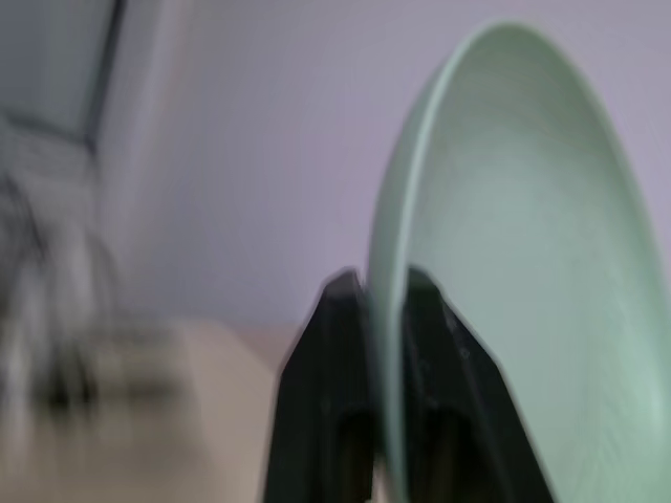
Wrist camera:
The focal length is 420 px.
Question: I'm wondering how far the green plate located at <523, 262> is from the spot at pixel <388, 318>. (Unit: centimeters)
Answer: roughly 10 centimeters

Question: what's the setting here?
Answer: indoors, by a pale wall

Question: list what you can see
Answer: A pale green plate, dark gripper fingers, a pale wall, a beige surface and some blurry grey and dark items on the left.

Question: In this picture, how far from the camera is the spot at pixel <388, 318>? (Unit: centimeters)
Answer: roughly 7 centimeters

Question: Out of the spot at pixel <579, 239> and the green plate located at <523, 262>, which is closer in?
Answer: the green plate located at <523, 262>

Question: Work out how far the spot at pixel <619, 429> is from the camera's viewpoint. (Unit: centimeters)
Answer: roughly 17 centimeters

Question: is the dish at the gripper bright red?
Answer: No, it's pale green.

